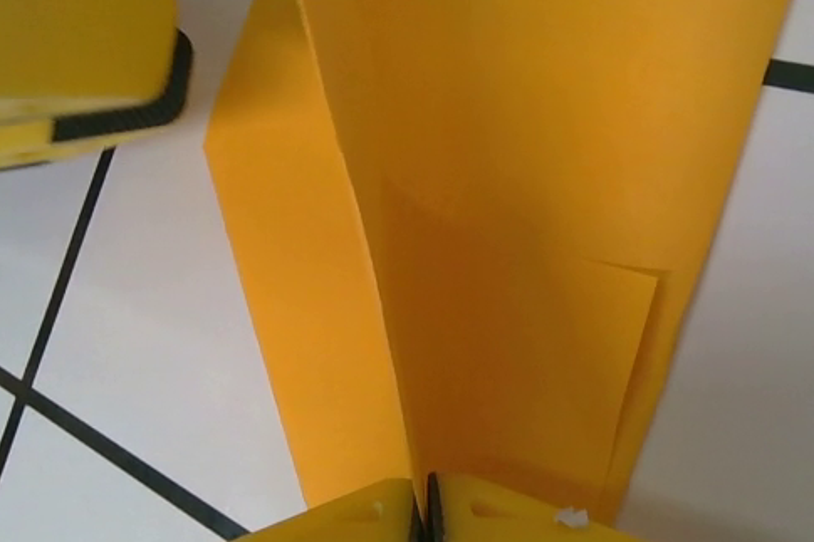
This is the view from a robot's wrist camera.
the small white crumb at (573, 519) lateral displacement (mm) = 16 to the right
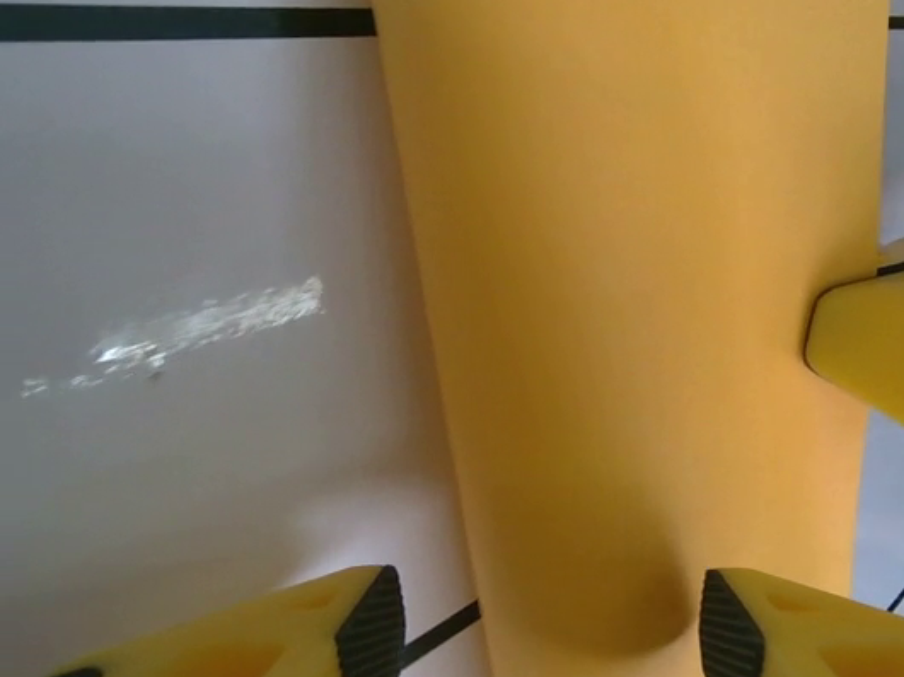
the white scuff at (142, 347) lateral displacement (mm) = 52 to the left
